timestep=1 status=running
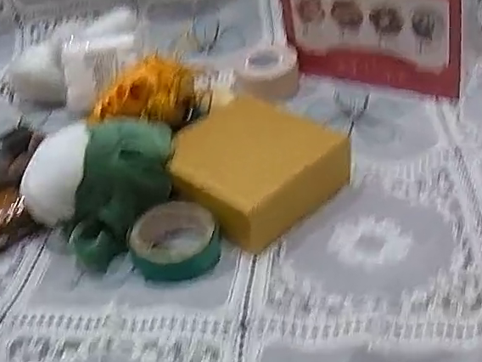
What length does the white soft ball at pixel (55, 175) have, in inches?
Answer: 2.1 inches
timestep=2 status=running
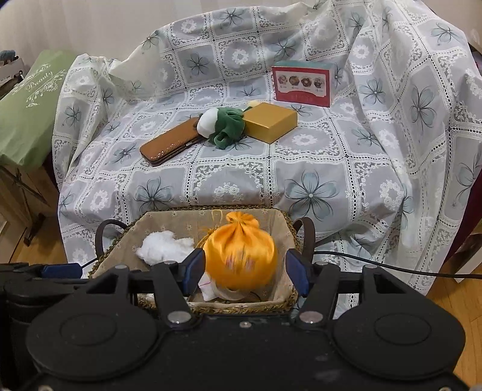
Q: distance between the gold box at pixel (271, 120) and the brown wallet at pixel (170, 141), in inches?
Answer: 7.4 inches
